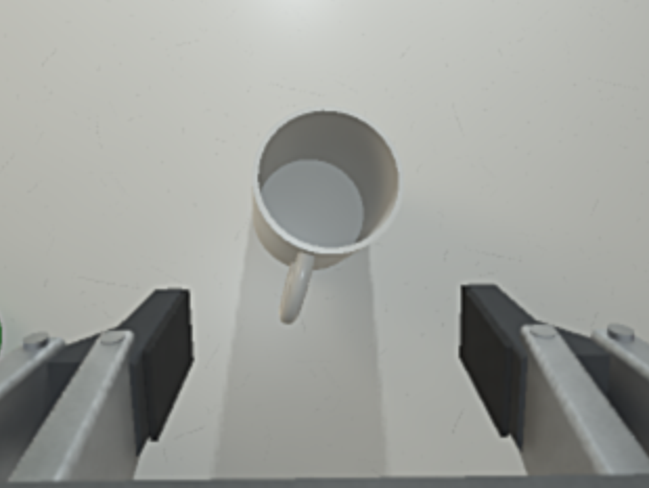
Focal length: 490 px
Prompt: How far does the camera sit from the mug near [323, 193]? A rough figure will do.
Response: Around 34 cm

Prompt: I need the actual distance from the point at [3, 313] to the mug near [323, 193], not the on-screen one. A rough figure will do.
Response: Around 22 cm

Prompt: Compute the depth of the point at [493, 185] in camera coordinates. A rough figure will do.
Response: Around 37 cm

